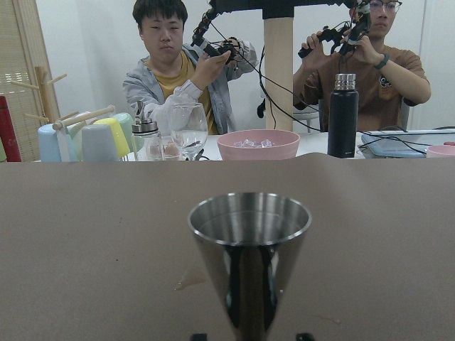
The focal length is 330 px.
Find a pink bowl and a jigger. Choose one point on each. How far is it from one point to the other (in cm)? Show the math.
Pink bowl: at (285, 152), depth: about 71.0 cm
Jigger: at (249, 234), depth: about 15.2 cm
Difference across the image: about 13.4 cm
Depth difference = 71.0 - 15.2 = 55.8 cm
Distance = sqrt(difference across the image^2 + depth difference^2) = sqrt(13.4^2 + 55.8^2) = 57.4 cm
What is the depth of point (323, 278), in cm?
26.9
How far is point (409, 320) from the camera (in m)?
0.223
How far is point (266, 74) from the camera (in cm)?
111.1
